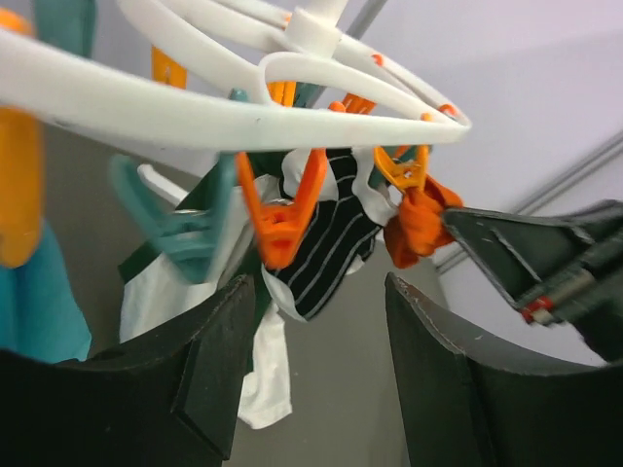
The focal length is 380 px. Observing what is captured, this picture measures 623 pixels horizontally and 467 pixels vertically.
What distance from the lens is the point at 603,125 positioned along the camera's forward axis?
2.694 ft

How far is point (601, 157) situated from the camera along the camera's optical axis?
2.821 ft

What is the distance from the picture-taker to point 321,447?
61.2 centimetres

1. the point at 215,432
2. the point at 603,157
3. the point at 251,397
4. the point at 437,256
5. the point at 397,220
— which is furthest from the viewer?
the point at 437,256

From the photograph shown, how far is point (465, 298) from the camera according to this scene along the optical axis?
110.7 cm

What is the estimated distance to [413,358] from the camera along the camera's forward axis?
0.103 metres

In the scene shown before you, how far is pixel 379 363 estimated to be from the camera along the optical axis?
0.790 meters

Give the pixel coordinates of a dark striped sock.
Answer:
(326,248)

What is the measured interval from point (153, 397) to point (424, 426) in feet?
0.214

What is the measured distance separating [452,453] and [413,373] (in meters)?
0.027

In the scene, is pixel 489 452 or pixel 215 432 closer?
pixel 489 452

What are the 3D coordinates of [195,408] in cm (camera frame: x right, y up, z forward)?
(-2.6, -3.7, 8.1)

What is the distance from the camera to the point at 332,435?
63.5cm

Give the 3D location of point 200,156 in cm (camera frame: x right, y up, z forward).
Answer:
(-24.2, 16.2, 78.9)

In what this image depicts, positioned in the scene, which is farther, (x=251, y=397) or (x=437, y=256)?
(x=437, y=256)

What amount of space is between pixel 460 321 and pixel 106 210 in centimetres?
67.6

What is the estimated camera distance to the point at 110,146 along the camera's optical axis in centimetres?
72.9
